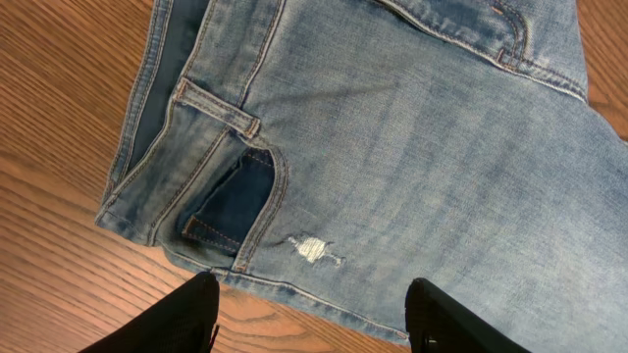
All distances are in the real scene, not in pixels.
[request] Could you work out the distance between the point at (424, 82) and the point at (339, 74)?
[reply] approximately 6.1 cm
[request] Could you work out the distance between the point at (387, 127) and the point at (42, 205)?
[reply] approximately 23.5 cm
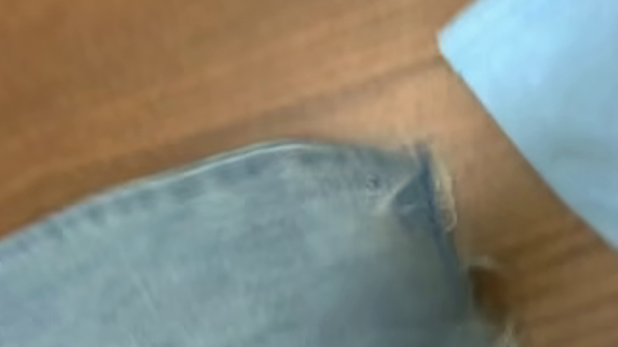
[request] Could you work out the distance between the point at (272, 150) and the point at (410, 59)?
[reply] approximately 7.4 cm
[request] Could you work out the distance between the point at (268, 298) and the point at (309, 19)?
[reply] approximately 12.9 cm
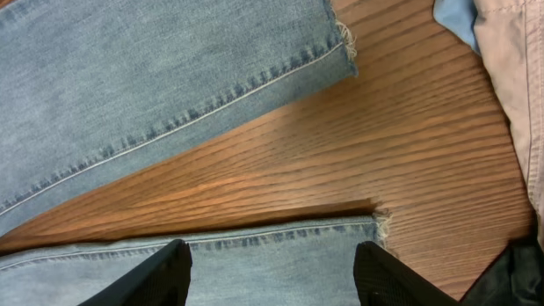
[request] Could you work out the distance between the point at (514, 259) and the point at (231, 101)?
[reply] approximately 27.5 cm
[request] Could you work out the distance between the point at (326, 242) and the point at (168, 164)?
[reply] approximately 16.7 cm
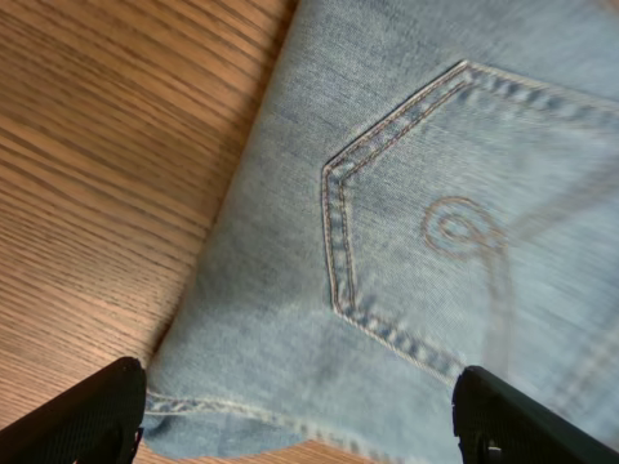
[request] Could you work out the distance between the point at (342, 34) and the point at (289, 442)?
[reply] approximately 22.7 cm
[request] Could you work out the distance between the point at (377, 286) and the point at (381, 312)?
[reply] approximately 1.6 cm
